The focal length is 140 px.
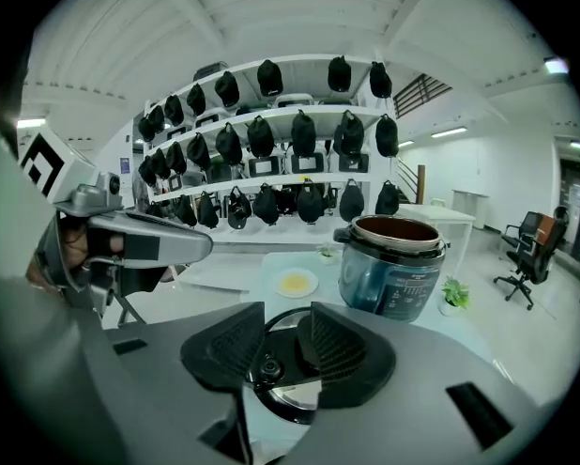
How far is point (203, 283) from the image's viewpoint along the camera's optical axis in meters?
1.192

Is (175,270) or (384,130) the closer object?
(384,130)

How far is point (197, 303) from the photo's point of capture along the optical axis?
1.109 meters

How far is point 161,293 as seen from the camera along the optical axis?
3.868 feet

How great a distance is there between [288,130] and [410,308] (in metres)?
1.272

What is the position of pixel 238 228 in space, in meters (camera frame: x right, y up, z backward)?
(-0.341, 0.025, -0.910)

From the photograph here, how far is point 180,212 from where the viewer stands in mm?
873

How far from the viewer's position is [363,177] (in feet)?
2.536

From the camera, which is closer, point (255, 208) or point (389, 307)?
point (389, 307)

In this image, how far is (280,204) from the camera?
312.5cm

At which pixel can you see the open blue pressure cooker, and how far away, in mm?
(391, 271), 216 mm

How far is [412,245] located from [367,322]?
0.738 feet

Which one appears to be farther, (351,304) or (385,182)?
(385,182)

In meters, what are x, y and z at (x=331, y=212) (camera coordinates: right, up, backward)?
(0.567, 0.268, -1.873)

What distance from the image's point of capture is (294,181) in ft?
2.720

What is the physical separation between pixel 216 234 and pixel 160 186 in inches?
31.49

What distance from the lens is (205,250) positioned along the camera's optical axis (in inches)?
4.56

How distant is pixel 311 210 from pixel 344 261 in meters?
0.499
